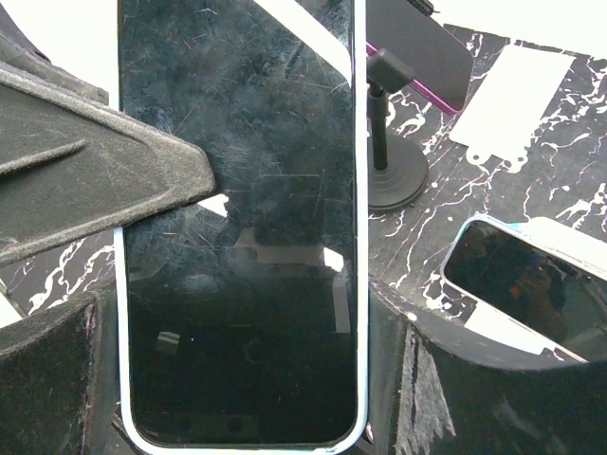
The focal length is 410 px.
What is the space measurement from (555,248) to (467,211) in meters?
0.158

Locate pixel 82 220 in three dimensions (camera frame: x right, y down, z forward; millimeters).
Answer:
(-61, -2, 109)

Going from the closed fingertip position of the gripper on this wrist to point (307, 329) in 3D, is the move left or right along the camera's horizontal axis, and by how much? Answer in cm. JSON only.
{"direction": "right", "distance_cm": 2.3}

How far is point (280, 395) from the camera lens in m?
0.119

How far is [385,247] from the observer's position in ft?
1.608

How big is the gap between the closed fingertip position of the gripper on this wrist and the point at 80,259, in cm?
53.4

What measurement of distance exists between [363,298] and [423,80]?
26.0 cm

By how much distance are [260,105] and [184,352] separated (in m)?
0.075

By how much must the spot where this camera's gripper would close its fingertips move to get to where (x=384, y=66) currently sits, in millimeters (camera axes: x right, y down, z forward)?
(80, -137, 161)

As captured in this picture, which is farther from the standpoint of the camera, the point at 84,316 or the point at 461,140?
the point at 461,140

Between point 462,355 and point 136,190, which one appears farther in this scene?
point 136,190

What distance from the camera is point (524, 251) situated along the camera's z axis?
1.134 ft

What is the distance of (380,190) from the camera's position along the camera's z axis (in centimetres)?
50.7

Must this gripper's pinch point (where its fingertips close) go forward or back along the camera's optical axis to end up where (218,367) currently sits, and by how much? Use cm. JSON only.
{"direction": "back", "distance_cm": 3.0}

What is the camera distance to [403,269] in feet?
1.557

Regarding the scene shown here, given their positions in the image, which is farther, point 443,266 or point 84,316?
point 443,266

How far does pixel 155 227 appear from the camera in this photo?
11.3cm

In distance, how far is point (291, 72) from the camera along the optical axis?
118 millimetres

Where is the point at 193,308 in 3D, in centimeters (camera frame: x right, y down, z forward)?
(-3.2, 2.3, 11.6)

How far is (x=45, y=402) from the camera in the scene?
7.5 cm

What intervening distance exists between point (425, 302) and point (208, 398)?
14.63 inches

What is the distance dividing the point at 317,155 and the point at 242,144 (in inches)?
0.85

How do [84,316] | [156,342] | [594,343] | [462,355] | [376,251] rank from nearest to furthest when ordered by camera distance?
[462,355]
[84,316]
[156,342]
[594,343]
[376,251]

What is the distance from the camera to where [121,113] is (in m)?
0.106

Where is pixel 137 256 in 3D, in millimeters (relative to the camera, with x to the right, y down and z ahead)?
(-48, 8, 114)

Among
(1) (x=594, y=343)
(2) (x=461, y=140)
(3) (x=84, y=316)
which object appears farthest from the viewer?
(2) (x=461, y=140)

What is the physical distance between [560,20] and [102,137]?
63.5 cm
